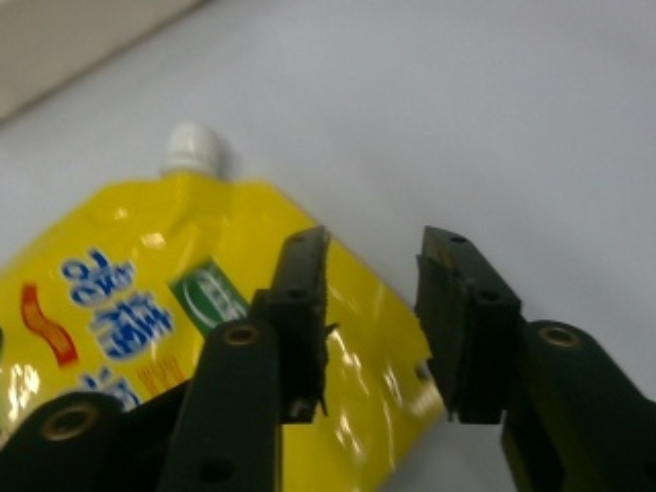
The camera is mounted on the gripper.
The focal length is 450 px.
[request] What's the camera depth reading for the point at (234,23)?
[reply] 22.5 cm
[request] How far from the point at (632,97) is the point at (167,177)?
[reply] 19.7 cm
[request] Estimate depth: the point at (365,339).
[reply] 14.3 cm
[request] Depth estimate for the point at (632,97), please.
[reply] 19.0 cm
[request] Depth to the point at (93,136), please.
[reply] 20.2 cm
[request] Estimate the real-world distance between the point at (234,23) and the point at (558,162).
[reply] 16.8 cm
